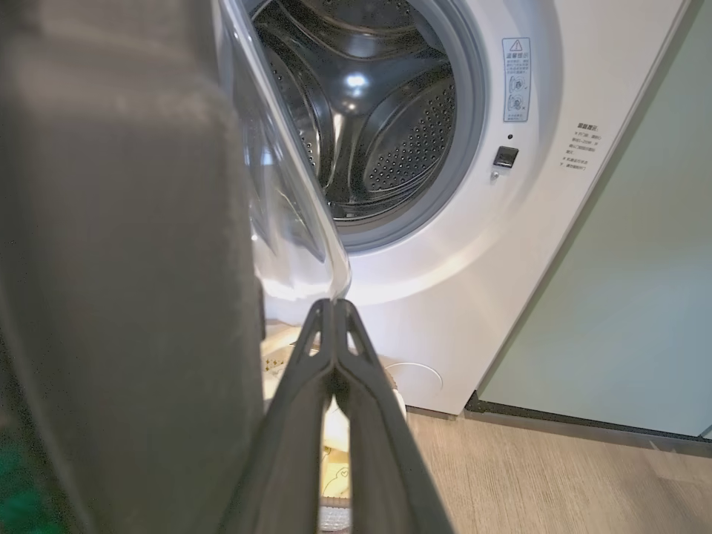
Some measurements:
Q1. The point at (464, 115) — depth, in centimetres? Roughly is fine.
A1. It's about 39 centimetres away.

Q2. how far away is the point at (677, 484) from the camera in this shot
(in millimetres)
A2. Looks like 673 millimetres.

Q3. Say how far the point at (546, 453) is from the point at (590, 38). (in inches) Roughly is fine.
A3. Just about 26 inches.

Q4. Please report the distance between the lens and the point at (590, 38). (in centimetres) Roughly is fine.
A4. Close to 33 centimetres.

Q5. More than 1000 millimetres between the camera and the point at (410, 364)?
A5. no

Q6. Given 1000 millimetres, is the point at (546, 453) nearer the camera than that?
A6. yes

